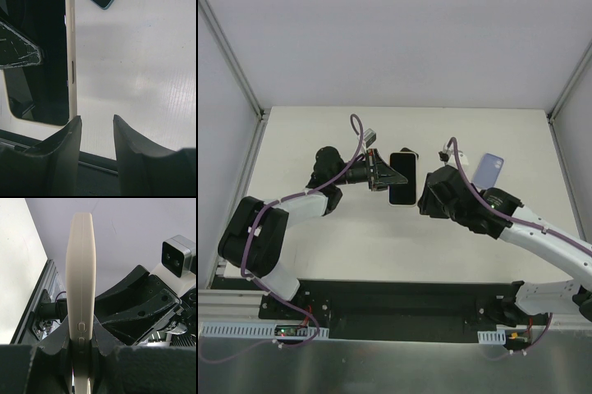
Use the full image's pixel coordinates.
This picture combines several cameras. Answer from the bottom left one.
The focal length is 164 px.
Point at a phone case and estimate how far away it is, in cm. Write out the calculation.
Pixel: (81, 269)
Edges: (67, 303), (94, 303)
Size in the image = 94 - 67 = 27 px
Real size: about 1.2 cm
Depth = focal length * real size / size in the image = 164 * 1.2 / 27 = 7.3 cm
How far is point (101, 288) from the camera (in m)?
0.89
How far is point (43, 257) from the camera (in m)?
0.68
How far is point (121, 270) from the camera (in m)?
0.81
